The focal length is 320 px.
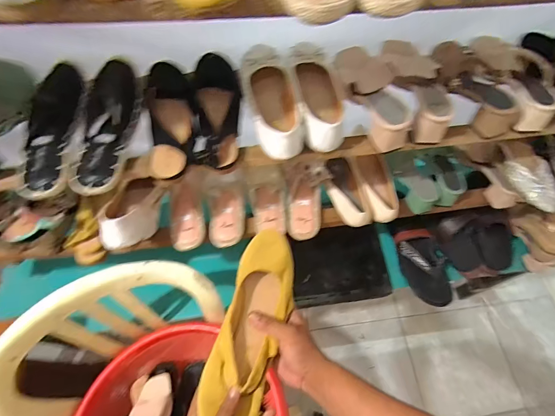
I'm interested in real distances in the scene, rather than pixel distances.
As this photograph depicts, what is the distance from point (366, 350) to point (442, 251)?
660 millimetres

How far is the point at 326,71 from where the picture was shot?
57.4cm

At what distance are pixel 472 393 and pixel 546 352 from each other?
0.386m

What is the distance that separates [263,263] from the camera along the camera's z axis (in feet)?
1.622

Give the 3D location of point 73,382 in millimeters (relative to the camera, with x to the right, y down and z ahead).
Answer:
(-664, 572, 1113)

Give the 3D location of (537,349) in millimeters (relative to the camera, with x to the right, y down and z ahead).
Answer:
(1094, 597, 1285)

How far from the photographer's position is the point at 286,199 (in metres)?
0.721

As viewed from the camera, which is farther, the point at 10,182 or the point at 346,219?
the point at 346,219

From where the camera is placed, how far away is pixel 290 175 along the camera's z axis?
0.745 meters

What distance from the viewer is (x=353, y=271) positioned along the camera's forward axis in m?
0.914

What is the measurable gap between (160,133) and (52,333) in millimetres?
443

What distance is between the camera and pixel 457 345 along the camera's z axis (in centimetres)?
129.6

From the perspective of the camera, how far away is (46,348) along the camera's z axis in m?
1.263

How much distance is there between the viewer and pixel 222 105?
56.2 cm

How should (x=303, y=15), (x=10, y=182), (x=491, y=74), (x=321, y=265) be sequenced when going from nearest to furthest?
(x=303, y=15) < (x=10, y=182) < (x=491, y=74) < (x=321, y=265)

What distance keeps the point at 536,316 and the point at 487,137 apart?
1.260m

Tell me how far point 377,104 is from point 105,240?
1.703 ft

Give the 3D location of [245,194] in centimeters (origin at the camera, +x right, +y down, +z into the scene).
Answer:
(-6.9, -3.0, 71.1)

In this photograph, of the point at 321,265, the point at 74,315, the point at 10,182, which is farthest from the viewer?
the point at 321,265

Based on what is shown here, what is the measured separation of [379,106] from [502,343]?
1366mm

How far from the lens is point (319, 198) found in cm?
71.1

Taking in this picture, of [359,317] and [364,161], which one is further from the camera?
[359,317]

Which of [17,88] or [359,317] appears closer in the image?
[17,88]
